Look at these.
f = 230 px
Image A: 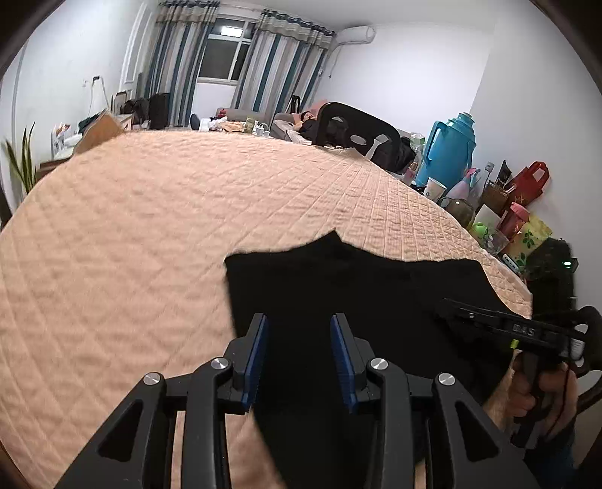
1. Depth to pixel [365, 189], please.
approx. 48.1 cm
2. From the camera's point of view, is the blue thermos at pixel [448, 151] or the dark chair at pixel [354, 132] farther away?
the dark chair
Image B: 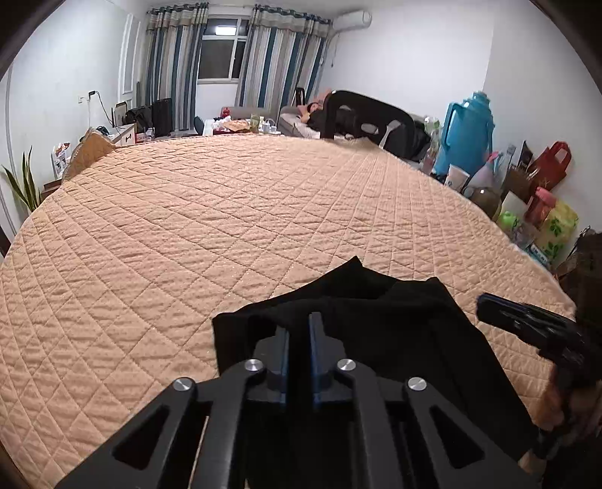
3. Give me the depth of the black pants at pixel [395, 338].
approx. 14.1 cm
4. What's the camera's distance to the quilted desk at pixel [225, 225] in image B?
approx. 23.6 cm
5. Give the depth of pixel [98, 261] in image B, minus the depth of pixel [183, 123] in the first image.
-287.9 cm
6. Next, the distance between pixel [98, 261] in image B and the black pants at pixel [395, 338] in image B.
approx. 26.8 cm
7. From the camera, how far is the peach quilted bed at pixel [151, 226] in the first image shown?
approx. 20.5 cm
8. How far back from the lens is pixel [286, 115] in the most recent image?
approx. 290.1 cm
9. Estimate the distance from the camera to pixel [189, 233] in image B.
approx. 21.7 cm
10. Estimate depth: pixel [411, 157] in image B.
approx. 73.7 cm
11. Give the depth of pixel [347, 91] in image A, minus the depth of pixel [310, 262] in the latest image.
261.2 cm
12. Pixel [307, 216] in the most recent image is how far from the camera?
approx. 27.5 cm
